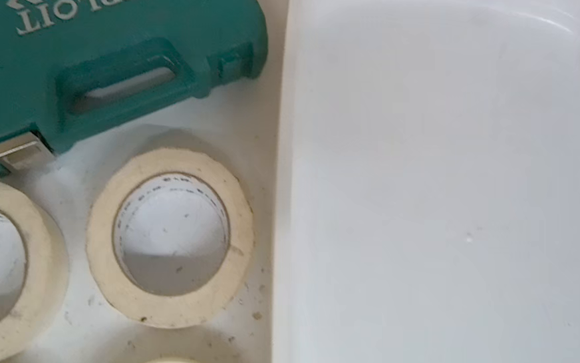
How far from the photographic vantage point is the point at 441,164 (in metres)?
0.388

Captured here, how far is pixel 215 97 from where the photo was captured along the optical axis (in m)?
0.371

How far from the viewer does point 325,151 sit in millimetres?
373

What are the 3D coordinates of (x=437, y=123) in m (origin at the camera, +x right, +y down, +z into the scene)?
(0.123, -0.048, 0.398)

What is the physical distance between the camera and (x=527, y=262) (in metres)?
0.377

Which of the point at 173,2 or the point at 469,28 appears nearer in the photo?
the point at 173,2

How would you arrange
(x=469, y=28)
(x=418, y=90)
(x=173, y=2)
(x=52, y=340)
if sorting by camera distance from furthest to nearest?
(x=469, y=28), (x=418, y=90), (x=173, y=2), (x=52, y=340)

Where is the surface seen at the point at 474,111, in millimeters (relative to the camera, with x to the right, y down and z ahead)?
(156, -58, 407)

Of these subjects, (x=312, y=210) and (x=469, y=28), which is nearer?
(x=312, y=210)

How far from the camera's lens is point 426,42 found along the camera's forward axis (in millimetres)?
420

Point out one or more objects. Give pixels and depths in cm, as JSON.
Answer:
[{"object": "teal case", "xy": [78, 28], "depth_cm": 30.9}]

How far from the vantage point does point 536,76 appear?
1.403 feet

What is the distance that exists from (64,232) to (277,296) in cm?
17.9

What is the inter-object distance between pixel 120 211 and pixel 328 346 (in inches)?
6.77

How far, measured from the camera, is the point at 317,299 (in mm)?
339

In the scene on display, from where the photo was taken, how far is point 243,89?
1.239 feet

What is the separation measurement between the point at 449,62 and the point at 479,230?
142 millimetres

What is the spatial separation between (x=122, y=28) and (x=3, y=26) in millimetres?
87
